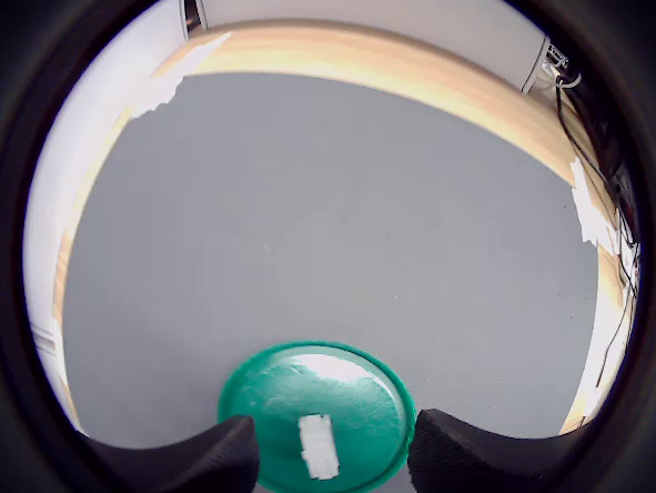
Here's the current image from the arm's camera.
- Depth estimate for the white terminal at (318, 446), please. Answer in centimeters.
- Roughly 9.3 centimeters from the viewpoint.
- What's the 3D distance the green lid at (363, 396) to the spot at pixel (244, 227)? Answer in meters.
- It comes to 0.091 meters.
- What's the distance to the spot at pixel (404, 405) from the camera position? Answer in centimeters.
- The camera is 11.2 centimeters from the spot at pixel (404, 405).
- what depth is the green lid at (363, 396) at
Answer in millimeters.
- It's roughly 114 millimeters from the lens.
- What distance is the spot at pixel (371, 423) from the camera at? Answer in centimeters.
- Estimated at 11.0 centimeters.
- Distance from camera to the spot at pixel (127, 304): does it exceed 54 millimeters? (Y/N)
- Y
